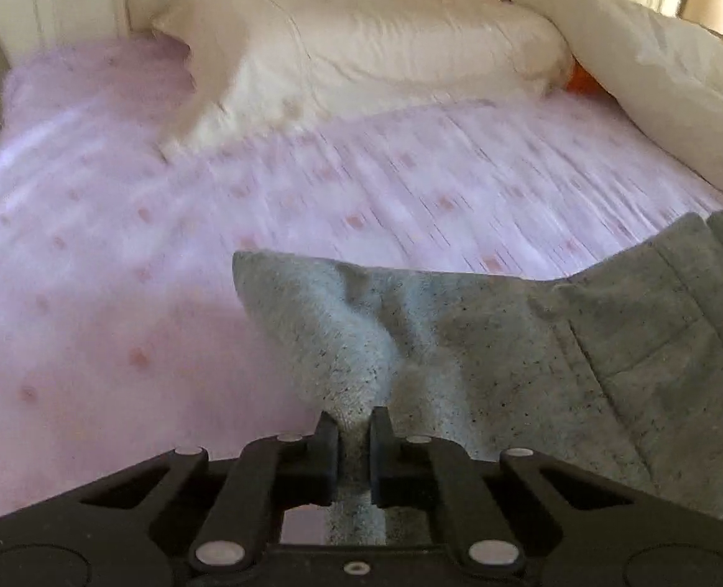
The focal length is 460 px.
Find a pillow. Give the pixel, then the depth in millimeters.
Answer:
[354,52], 446 millimeters

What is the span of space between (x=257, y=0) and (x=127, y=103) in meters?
0.211

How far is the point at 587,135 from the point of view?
0.463 meters

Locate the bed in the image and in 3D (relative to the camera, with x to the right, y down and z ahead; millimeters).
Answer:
(167,251), at (-126, -28, 282)

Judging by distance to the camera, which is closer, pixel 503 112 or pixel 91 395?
pixel 91 395

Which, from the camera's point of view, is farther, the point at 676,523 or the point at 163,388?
the point at 163,388

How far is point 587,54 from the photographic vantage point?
57.8cm

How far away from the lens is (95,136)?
43.2 cm

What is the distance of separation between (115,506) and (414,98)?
0.494 metres

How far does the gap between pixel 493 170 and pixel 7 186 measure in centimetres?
47.7

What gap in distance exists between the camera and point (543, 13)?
60.4 cm

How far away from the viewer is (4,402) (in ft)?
0.638

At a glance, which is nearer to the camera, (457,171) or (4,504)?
(4,504)

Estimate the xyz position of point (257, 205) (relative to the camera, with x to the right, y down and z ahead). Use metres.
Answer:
(-0.075, -0.064, 0.324)

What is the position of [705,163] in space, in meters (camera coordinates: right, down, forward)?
(0.467, -0.182, 0.482)

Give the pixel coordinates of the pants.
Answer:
(571, 363)

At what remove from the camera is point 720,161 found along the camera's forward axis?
0.465 m

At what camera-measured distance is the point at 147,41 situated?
2.232 feet

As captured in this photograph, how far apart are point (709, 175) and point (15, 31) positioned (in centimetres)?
114.4

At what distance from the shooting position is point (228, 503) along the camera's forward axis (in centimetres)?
7.0
